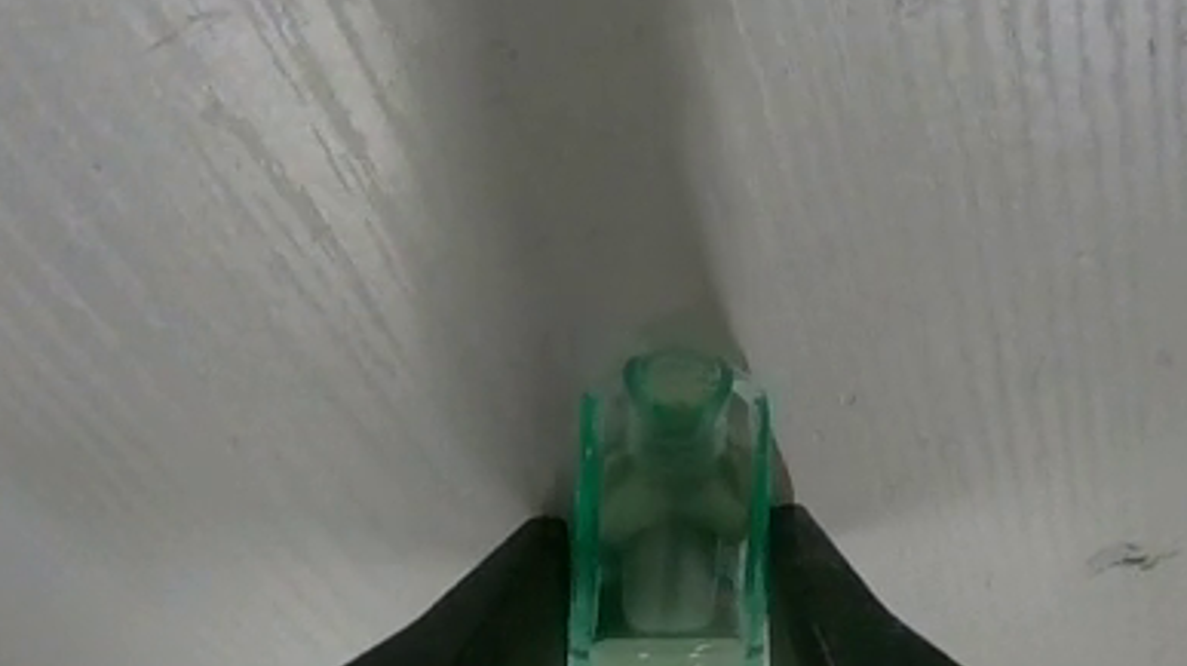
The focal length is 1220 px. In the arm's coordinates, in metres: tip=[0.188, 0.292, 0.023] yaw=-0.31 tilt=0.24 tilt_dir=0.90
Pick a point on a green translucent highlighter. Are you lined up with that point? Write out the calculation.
Green translucent highlighter: pixel (673, 504)
Going straight down, the gripper lands at: (666, 534)
Error right in the image ≈ 0.001 m
Error up in the image ≈ 0.013 m
Image right, in the arm's axes = (cos(yaw), sin(yaw)) = (cos(-0.31), sin(-0.31)) = (0.952, -0.305)
Image up, in the arm's axes = (-sin(yaw), cos(yaw)) = (0.305, 0.952)
Move = error right × image right + error up × image up = 0.001 × (0.952, -0.305) + 0.013 × (0.305, 0.952) = (0.005, 0.012) m
Target = tip + move = (0.188, 0.292) + (0.005, 0.012) = (0.193, 0.304) m
Length of the move = √(0.005² + 0.012²) = 0.013 m
Lined up (within 0.02 m)? 0.013 < 0.02, so yes
